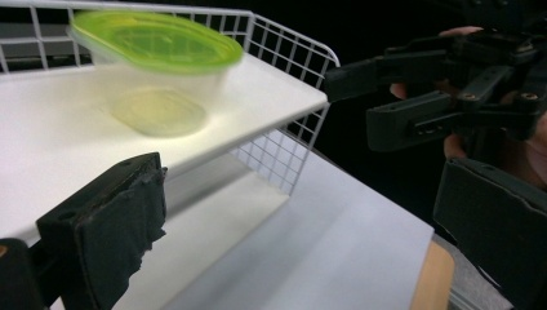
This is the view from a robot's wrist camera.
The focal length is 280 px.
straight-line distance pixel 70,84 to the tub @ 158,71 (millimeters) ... 115
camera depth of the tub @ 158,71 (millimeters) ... 165
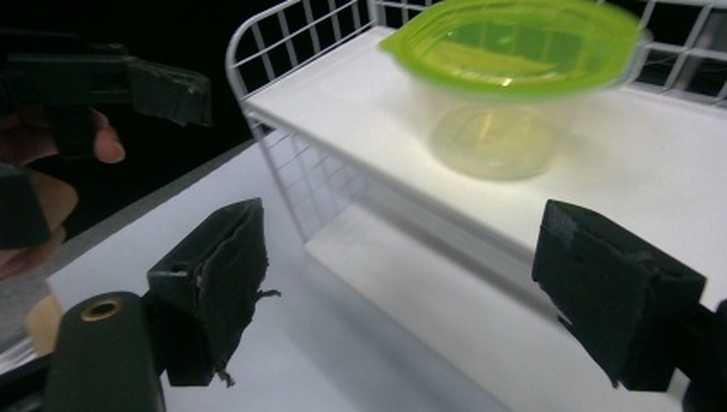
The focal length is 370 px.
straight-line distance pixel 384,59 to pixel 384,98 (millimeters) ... 60
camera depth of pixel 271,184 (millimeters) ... 520
